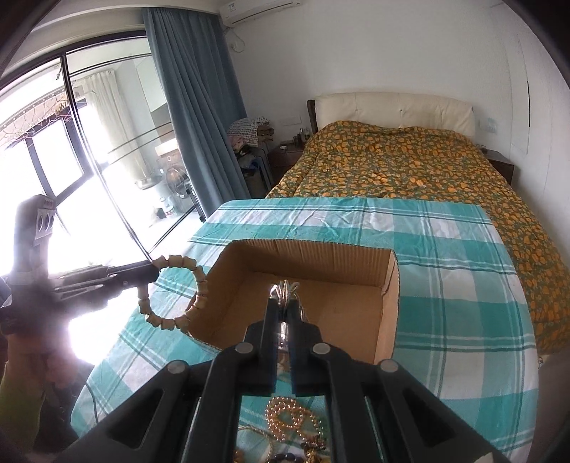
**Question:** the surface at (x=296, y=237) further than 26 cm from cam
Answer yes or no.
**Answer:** yes

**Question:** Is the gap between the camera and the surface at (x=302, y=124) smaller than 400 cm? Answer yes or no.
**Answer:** yes

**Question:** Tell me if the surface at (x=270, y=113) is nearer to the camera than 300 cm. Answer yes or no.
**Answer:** yes

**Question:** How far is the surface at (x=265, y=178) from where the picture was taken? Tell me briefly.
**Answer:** Close to 238 cm.

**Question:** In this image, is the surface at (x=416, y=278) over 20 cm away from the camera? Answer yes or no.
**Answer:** yes

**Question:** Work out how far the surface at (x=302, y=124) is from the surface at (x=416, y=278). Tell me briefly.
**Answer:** roughly 228 cm

